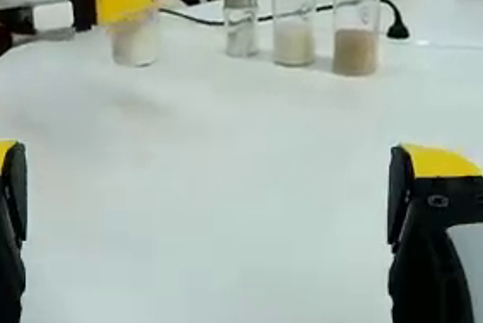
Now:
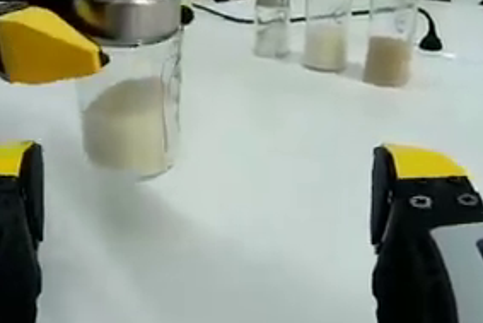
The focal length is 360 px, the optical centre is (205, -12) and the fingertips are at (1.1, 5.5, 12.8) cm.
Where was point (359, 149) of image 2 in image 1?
[334, 141]
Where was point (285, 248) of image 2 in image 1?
[269, 236]
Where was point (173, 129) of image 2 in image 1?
[151, 130]
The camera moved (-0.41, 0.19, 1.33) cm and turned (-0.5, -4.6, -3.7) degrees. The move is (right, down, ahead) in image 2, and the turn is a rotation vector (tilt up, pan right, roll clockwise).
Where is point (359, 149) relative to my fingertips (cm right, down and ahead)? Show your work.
Match in image 1: (334, 141)
Lens distortion: too large to triangulate
Depth: about 22.7 cm
Right of the camera: about 11.2 cm
Down from the camera: about 11.8 cm
From the fingertips = (right, down, depth) - fingertips = (11.2, 11.8, 22.7) - (1.1, 5.5, 12.8) = (10.1, 6.3, 9.9) cm
Is that point where the fingertips would close? no
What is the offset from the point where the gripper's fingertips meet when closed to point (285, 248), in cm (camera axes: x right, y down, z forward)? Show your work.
Match in image 1: (269, 236)
Lens distortion: too large to triangulate
Depth: about 14.0 cm
Right of the camera: about 3.9 cm
Down from the camera: about 12.8 cm
From the fingertips = (right, down, depth) - fingertips = (3.9, 12.8, 14.0) - (1.1, 5.5, 12.8) = (2.8, 7.3, 1.2) cm
Is that point where the fingertips would close? no
